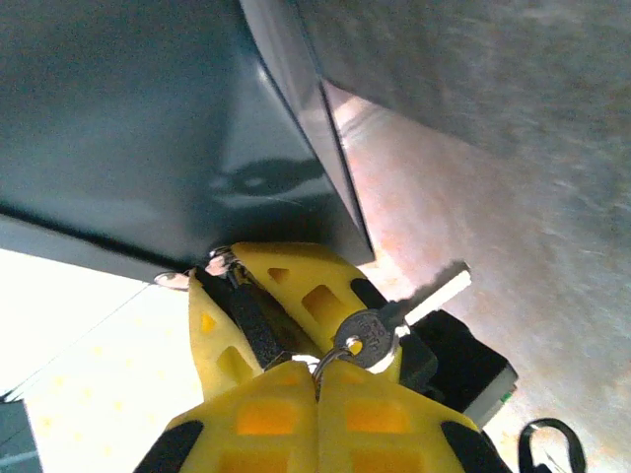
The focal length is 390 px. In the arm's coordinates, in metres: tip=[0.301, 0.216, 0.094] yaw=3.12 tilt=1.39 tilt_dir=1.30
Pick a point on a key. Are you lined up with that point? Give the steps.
Key: pixel (378, 329)
Where the gripper would land if lowered straight down: (590, 194)
Error right in the picture ~ 0.002 m
Error up in the picture ~ -0.011 m
Picture right, in the arm's axes = (cos(yaw), sin(yaw)) = (cos(3.12), sin(3.12)) = (-1.000, 0.022)
Picture up, in the arm's axes = (-sin(yaw), cos(yaw)) = (-0.022, -1.000)
Move = error right * picture right + error up * picture up = 0.002 * (-1.000, 0.022) + (-0.011) * (-0.022, -1.000) = (-0.002, 0.011) m
New position = tip + move = (0.301, 0.216) + (-0.002, 0.011) = (0.299, 0.227) m
Length of the move = sqrt((-0.002)**2 + 0.011**2) = 0.011 m
Lined up (within 0.02 m)? 0.011 < 0.02, so yes
